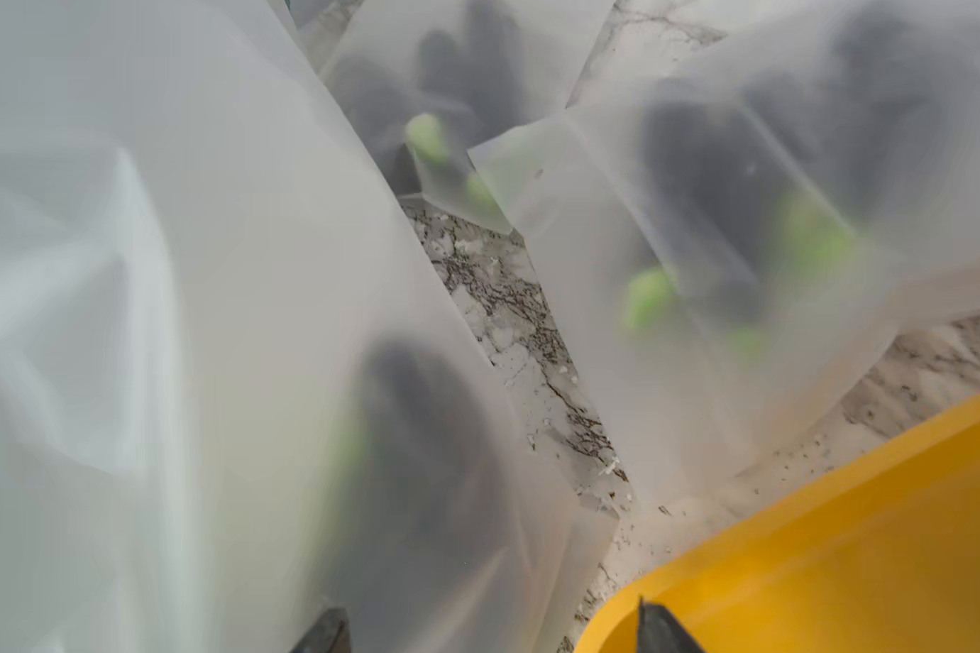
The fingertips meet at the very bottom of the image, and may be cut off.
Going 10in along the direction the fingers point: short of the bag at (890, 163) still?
no

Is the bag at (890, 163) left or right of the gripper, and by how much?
7.7in right

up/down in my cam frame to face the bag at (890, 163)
up

